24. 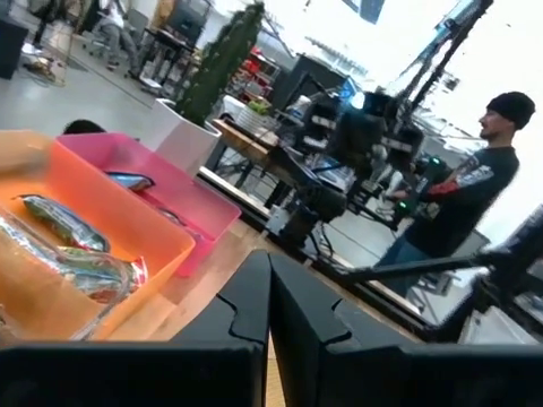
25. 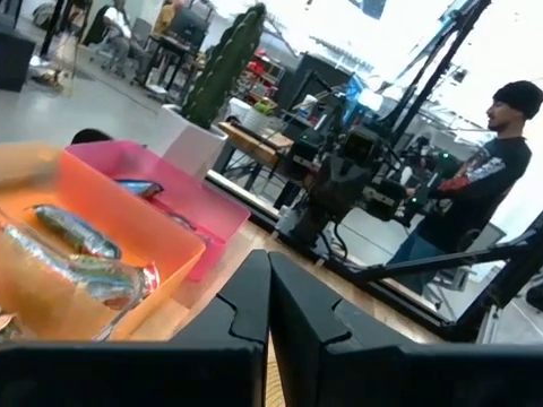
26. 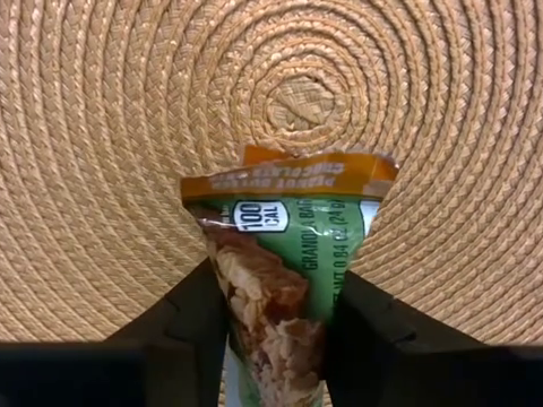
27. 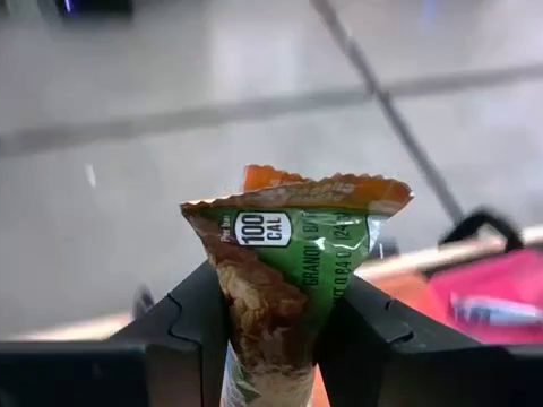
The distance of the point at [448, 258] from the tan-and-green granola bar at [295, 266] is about 64 centimetres.
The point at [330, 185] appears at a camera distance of 8 centimetres.
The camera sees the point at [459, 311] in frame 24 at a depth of 77 centimetres.
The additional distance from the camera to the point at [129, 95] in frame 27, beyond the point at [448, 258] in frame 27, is 118 centimetres.
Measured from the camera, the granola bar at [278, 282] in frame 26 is 7 centimetres away.
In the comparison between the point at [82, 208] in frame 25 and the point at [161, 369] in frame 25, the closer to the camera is the point at [161, 369] in frame 25.
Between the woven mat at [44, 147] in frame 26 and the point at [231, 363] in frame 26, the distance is 7 centimetres.
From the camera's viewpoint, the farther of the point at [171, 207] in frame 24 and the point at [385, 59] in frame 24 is the point at [385, 59] in frame 24.
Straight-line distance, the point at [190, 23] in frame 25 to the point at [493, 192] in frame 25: 393 centimetres.
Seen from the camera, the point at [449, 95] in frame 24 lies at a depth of 391 centimetres.
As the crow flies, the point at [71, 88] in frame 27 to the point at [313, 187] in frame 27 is 209 centimetres.
